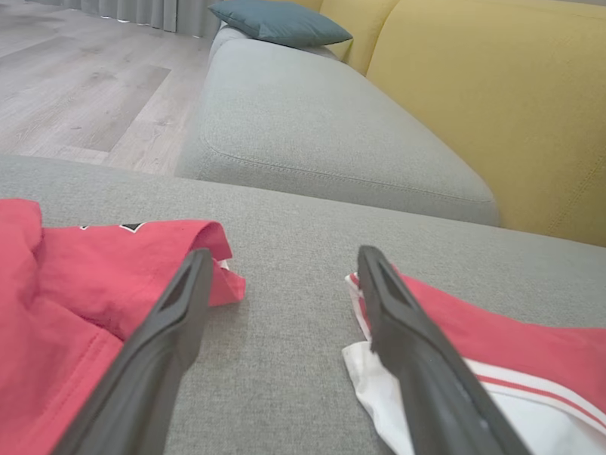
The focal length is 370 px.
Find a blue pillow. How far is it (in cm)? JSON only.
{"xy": [280, 23], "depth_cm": 147.9}
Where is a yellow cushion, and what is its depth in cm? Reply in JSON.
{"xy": [592, 102], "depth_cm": 55.6}
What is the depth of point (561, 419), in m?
0.171
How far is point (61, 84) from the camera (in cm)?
154.9
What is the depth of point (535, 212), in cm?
64.1
